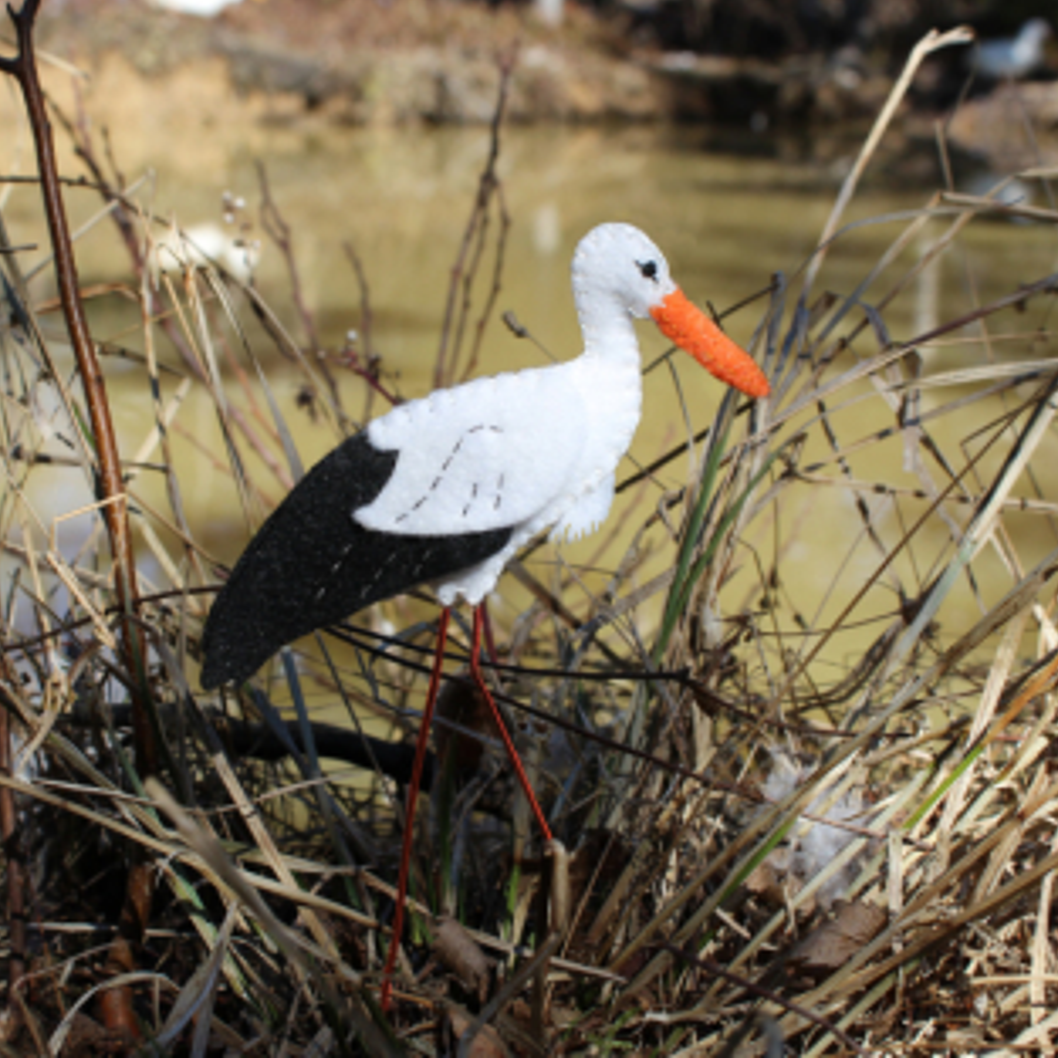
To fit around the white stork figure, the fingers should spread 5.3 in.
